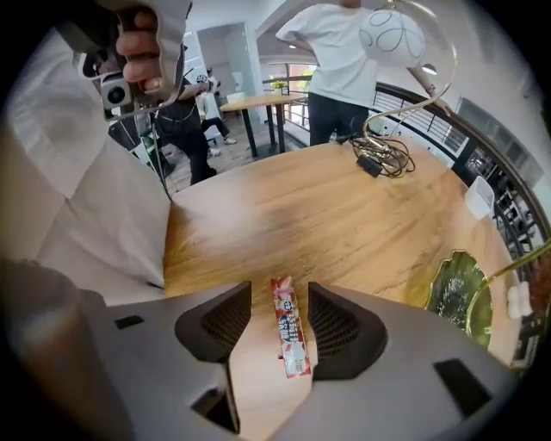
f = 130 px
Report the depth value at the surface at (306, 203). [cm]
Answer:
21.9 cm.
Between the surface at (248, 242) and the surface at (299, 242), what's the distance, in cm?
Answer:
7.4 cm.
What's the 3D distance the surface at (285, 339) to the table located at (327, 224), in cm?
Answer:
16.2 cm.
